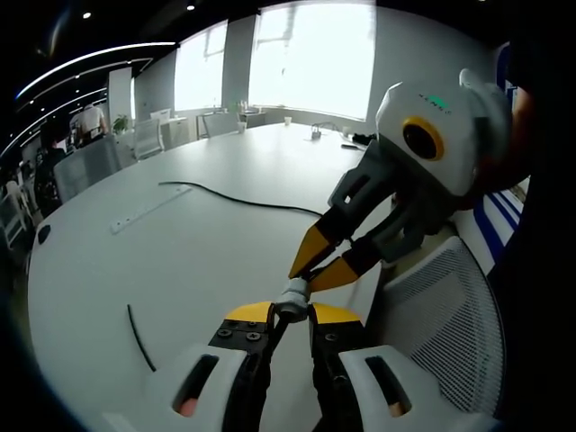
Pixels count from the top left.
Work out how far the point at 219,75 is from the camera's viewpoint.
About 2696 millimeters.
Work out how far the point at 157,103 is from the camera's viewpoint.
About 3893 millimeters.
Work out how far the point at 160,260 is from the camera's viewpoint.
About 310 millimeters.
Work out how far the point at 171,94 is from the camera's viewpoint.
About 3493 millimeters.
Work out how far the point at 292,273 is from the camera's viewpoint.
About 153 millimeters.
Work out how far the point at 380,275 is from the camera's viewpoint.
About 342 millimeters.
